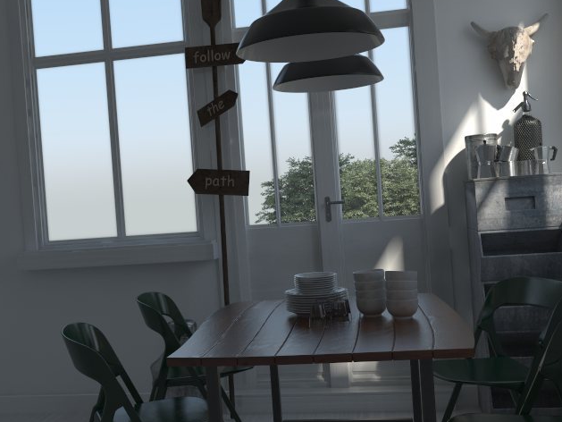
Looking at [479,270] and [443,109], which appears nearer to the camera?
[479,270]

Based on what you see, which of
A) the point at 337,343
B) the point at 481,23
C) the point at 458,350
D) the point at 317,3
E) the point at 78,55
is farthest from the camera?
the point at 78,55

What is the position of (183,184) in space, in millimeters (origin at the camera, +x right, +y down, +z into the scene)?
(-714, -193, 5769)

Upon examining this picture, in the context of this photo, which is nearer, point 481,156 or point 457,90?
point 481,156

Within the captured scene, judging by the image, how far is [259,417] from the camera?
543 cm

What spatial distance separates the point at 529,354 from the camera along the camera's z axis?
501cm

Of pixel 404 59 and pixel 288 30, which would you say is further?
pixel 404 59

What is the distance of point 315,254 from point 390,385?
104cm

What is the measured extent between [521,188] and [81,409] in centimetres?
347

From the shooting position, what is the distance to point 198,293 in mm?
5711

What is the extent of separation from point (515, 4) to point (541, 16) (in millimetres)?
186

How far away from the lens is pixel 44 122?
589 cm

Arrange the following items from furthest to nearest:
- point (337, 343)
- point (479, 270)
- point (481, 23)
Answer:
point (481, 23) > point (479, 270) > point (337, 343)

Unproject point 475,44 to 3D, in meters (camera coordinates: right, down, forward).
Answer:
(1.30, -1.12, 5.43)

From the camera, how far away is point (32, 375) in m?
5.89

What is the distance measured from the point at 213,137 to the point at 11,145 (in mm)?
1572

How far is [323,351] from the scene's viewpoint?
2852 millimetres

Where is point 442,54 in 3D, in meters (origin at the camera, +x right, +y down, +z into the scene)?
(1.09, -1.05, 5.46)

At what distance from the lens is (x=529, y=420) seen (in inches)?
122

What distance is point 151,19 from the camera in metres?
5.77

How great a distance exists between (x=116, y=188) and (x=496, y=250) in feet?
8.88

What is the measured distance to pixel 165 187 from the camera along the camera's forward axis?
5.79m

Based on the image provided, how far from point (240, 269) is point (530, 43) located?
245cm
